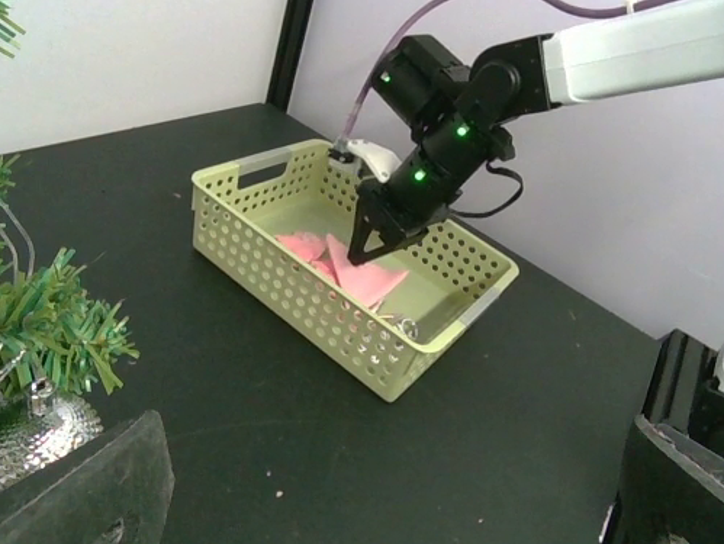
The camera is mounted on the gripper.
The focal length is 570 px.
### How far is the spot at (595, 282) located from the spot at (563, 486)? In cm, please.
38.3

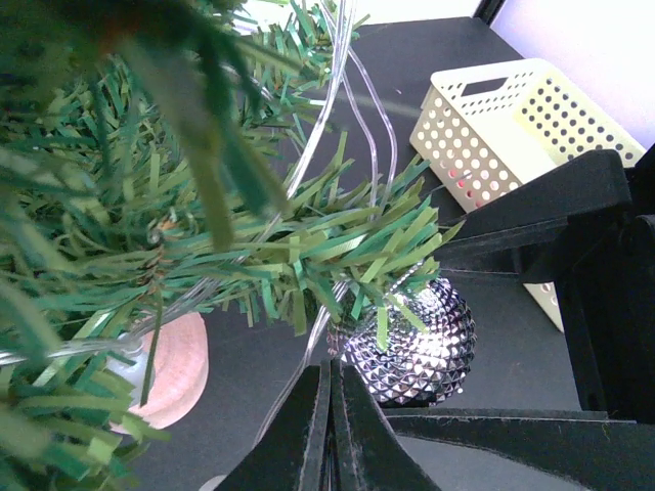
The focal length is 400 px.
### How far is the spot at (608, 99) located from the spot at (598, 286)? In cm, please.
67.9

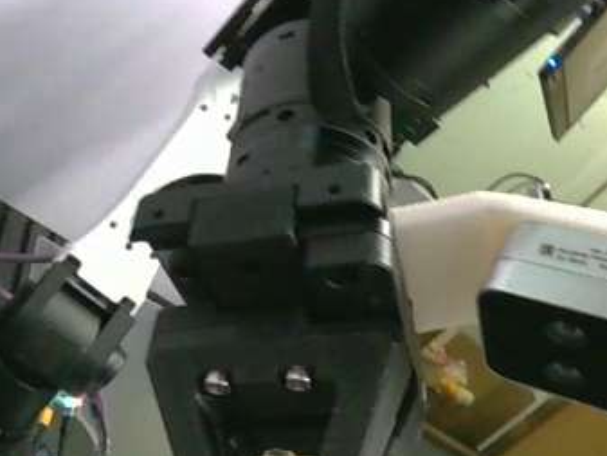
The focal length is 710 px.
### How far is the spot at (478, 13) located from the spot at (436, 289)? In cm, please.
7.7

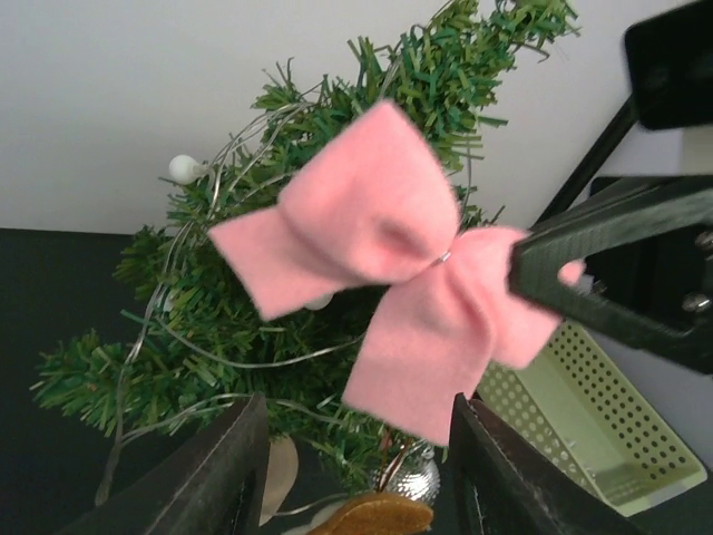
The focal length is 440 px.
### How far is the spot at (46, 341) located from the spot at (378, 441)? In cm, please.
39.1

